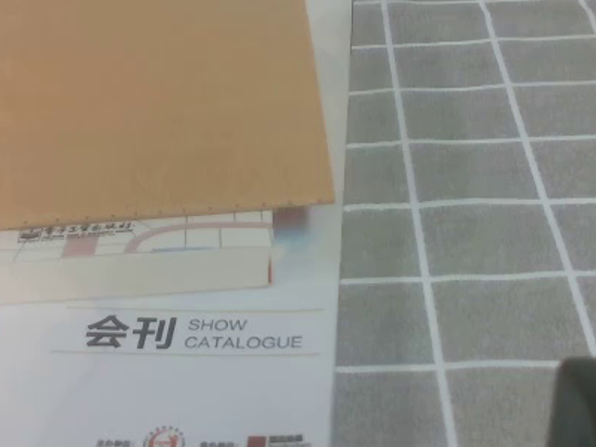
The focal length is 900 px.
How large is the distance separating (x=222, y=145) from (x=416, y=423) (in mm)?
109

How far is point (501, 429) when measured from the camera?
24.8cm

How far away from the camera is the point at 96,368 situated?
9.88 inches

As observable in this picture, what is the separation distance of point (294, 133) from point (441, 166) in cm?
6.6

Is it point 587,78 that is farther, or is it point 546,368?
point 587,78

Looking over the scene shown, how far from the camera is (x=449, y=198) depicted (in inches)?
12.61

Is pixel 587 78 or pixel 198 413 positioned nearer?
pixel 198 413

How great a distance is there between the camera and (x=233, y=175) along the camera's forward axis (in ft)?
0.929

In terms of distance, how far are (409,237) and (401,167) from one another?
3.9 cm

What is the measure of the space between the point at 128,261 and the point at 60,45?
0.374ft

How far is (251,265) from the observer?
10.58 inches

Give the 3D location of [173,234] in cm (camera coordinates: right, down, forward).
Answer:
(-3.8, 0.3, 27.2)

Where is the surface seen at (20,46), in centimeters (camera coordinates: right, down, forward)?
(-10.4, -6.6, 34.0)

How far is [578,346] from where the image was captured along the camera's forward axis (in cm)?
26.9

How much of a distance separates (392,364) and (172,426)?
69 mm

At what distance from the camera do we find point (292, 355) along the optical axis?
0.253m

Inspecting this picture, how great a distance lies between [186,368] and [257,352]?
0.020 meters

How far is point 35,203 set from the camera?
277mm

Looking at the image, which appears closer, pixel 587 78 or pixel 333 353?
pixel 333 353

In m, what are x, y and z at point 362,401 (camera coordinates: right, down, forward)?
(0.018, 0.051, 0.256)

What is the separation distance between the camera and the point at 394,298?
285mm
